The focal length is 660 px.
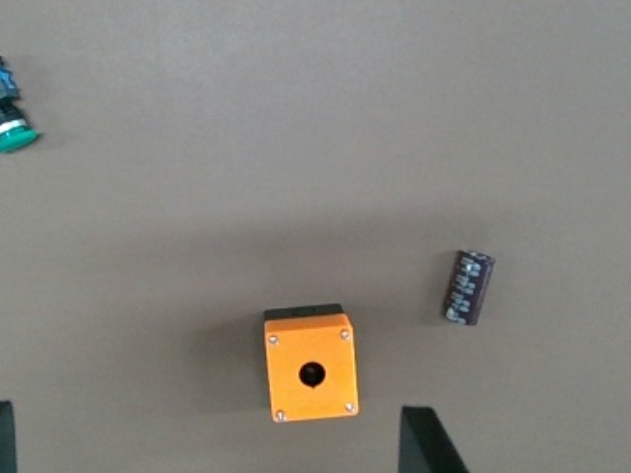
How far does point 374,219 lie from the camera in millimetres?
596

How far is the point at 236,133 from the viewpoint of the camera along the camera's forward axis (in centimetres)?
56.8

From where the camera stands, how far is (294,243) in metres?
0.59

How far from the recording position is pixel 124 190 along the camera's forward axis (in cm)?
56.8

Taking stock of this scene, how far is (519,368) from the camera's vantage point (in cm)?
63.8

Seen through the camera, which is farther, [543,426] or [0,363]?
[543,426]

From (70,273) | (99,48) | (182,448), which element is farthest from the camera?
(182,448)

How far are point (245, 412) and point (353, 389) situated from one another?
0.395 ft

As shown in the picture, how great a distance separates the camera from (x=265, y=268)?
59.5 cm

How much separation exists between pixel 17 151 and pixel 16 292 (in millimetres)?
128

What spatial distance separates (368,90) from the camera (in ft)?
1.88

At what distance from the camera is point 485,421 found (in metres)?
0.65

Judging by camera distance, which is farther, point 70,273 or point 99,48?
point 70,273

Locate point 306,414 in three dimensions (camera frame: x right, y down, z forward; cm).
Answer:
(-0.9, 14.7, 56.0)

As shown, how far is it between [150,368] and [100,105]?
0.796 ft

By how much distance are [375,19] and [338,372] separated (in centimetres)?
30.1

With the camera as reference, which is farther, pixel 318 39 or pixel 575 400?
pixel 575 400

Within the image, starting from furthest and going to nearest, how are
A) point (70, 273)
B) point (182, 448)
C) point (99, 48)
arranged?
point (182, 448) → point (70, 273) → point (99, 48)

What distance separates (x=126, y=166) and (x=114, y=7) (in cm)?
13.8

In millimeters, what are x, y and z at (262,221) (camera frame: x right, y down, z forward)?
(-48, -14, 586)

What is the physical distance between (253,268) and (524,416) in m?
0.29

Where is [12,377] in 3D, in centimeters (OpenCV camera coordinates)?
(-27.8, 13.0, 59.1)

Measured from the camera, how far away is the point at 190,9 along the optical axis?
21.39 inches
